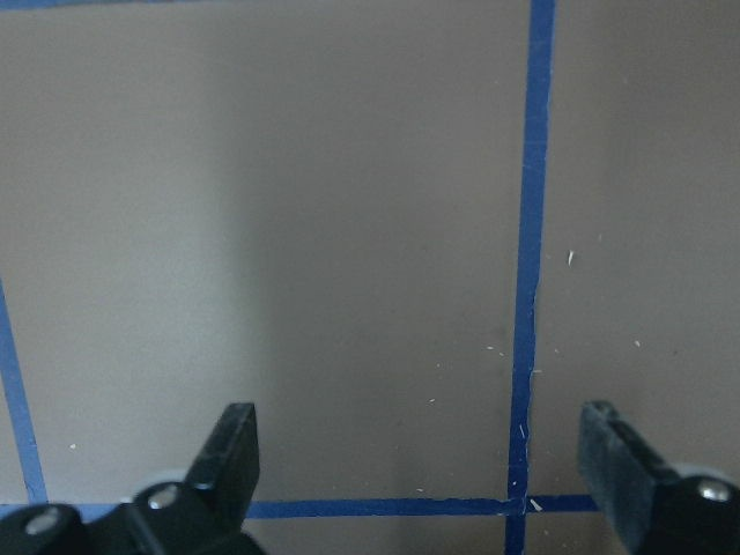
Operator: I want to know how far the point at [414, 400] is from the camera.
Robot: Roughly 25.3 centimeters.
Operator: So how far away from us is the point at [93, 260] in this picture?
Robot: 23.9 centimeters.
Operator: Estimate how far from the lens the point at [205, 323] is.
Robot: Roughly 24.6 centimeters from the viewpoint.
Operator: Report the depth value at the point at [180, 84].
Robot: 22.0 centimeters, roughly.
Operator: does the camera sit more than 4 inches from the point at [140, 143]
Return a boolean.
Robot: true
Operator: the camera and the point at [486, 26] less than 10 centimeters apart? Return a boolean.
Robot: false
